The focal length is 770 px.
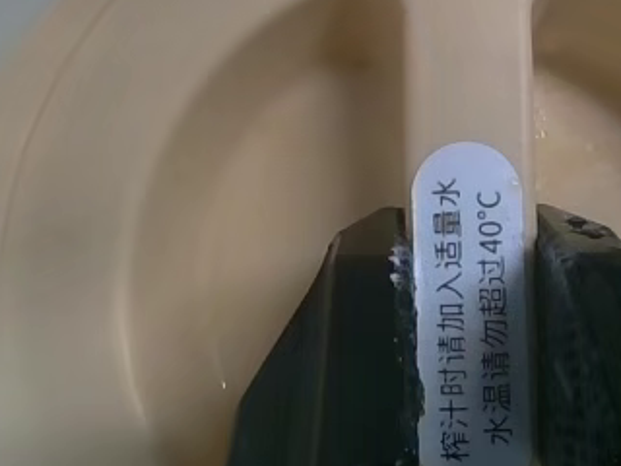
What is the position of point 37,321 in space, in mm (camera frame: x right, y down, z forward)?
(-33, 11, 100)

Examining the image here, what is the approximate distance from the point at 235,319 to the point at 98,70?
0.038 m

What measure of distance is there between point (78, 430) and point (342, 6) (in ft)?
0.210

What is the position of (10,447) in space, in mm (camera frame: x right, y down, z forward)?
(-36, 26, 100)

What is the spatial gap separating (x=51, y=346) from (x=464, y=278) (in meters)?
0.051

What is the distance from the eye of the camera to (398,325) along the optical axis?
71 millimetres

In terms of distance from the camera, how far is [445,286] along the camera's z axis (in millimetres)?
88

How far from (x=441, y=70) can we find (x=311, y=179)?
2.6 cm

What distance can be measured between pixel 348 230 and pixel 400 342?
23mm

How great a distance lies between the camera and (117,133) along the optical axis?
0.334 feet

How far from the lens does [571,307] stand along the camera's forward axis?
0.242 ft

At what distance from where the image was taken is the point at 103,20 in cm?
10.6

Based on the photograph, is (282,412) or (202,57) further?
(202,57)

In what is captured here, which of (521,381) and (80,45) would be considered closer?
(521,381)

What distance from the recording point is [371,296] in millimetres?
74

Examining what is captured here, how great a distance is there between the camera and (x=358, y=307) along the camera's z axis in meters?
0.073

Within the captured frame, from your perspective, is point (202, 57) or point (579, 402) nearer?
point (579, 402)

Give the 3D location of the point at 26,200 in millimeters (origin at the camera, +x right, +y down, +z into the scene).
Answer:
(-36, -4, 101)

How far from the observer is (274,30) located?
103 millimetres

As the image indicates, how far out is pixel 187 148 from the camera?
0.347ft

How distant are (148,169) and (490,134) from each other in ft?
0.144
